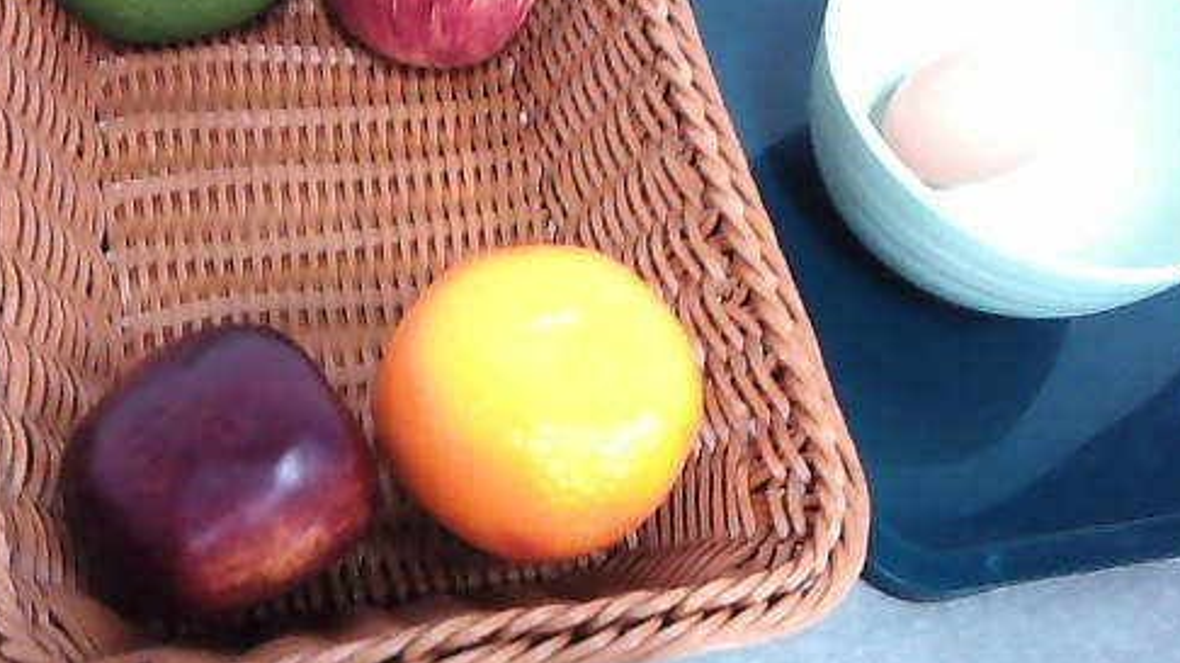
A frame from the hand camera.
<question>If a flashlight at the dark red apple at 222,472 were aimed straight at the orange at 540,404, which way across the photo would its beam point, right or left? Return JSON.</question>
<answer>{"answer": "right"}</answer>
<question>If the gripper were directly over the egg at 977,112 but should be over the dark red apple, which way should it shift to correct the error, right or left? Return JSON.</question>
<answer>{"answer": "left"}</answer>
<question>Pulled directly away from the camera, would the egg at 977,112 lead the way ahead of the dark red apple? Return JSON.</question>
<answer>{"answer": "yes"}</answer>
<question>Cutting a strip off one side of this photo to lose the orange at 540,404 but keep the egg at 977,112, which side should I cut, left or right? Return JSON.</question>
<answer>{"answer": "left"}</answer>
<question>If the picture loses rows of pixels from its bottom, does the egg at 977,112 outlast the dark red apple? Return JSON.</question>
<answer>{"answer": "yes"}</answer>
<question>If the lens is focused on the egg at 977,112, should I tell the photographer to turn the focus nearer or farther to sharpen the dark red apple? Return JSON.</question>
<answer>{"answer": "nearer"}</answer>
